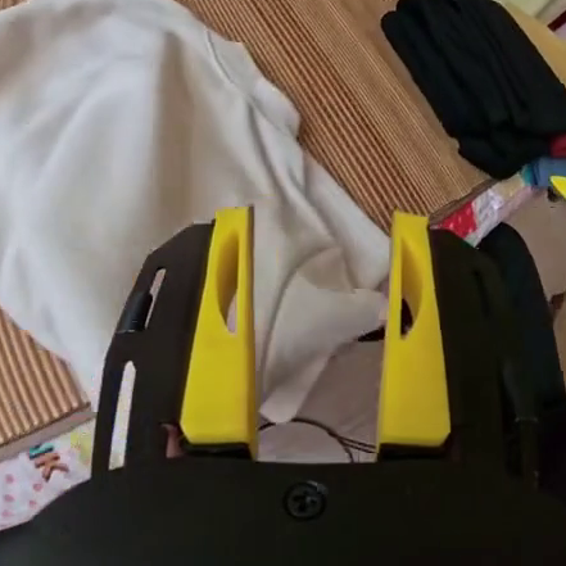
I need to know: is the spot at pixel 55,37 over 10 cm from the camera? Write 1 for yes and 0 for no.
1

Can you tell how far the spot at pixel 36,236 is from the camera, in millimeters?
250 mm.

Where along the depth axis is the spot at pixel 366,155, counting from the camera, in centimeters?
50.9 cm.

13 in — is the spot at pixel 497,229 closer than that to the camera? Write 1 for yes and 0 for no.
0

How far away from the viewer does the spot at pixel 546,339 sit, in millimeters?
527 mm.

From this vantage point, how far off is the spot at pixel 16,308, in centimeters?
25.1 cm.

